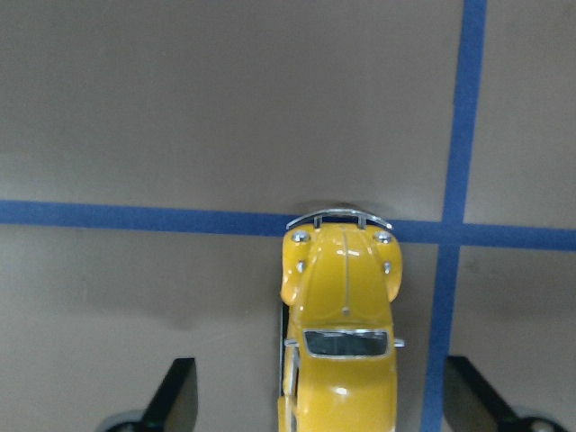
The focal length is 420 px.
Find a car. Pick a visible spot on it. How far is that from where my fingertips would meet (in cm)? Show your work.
Where the fingertips would meet: pixel (322, 367), depth ≈ 16.0 cm
Car: pixel (340, 252), depth ≈ 16.1 cm
Ahead = object depth - fingertip depth = 16.1 - 16.0 = 0.1 cm
Right of the fingertips ≈ 0.7 cm
Down from the fingertips ≈ -4.4 cm
Total distance = √(ahead² + right² + down²) = √(0.1² + 0.7² + (-4.4)²) = 4.5 cm
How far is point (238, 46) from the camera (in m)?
0.17
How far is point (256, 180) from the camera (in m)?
0.18
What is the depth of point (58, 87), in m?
0.17
